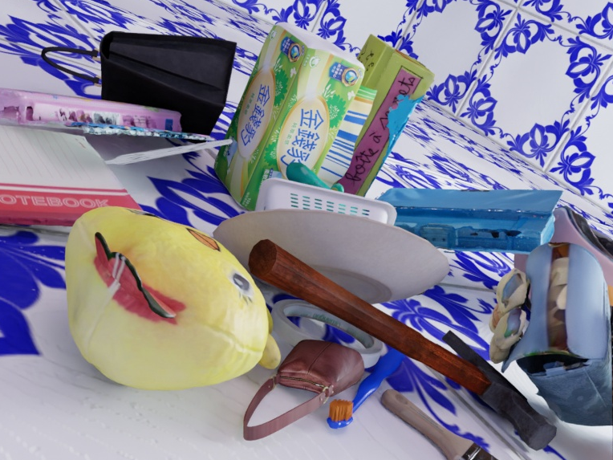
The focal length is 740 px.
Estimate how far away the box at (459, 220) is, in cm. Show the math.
Edge pixels: (377, 199), (558, 201)
Actual size ~ 21.4 cm
Size in pixels = sqrt((558 - 377)**2 + (201 - 199)**2) = 181 px
Distance from the camera = focal length * actual size / size in pixels = 740 * 21.4 / 181 = 87.5 cm
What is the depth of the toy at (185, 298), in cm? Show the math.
Edge pixels: (67, 314), (270, 314)
Actual size ~ 12.7 cm
Size in pixels = 270 - 67 = 203 px
Distance from the camera = focal length * actual size / size in pixels = 740 * 12.7 / 203 = 46.3 cm
